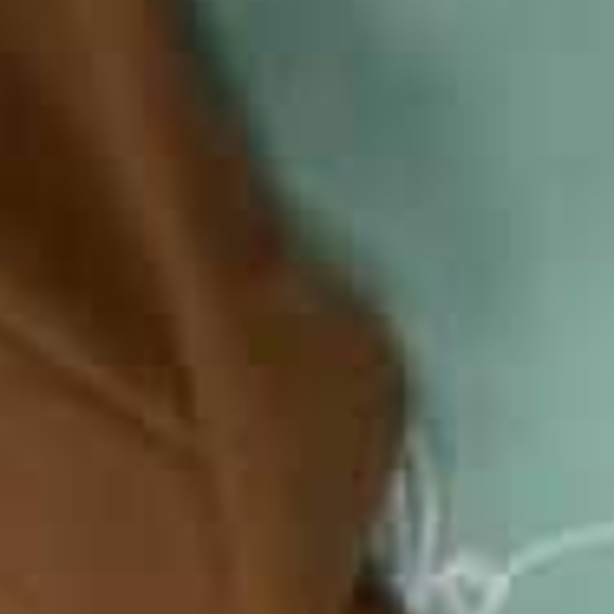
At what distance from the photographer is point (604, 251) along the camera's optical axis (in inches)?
9.50

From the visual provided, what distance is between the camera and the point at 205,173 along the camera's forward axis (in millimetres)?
263

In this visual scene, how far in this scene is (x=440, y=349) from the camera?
0.259 metres

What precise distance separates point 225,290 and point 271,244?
0.015 metres

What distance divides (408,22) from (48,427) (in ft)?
0.364

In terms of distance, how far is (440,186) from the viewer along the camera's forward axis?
0.828 ft

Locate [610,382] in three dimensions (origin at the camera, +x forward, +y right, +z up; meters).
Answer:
(0.245, 0.050, -0.012)

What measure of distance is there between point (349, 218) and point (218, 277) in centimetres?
2.6

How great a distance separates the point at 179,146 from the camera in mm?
263

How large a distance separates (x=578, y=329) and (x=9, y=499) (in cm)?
13.0

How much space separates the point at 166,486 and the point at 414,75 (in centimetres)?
9.5

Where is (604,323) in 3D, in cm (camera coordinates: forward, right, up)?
(24.4, 4.9, -0.3)

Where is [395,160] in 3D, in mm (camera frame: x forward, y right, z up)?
(256, 15, 25)

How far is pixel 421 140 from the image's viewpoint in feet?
0.829

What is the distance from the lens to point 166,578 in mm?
297

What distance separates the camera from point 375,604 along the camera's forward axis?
0.896 feet

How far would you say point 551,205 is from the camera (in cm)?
24.4

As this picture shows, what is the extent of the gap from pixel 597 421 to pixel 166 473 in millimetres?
88
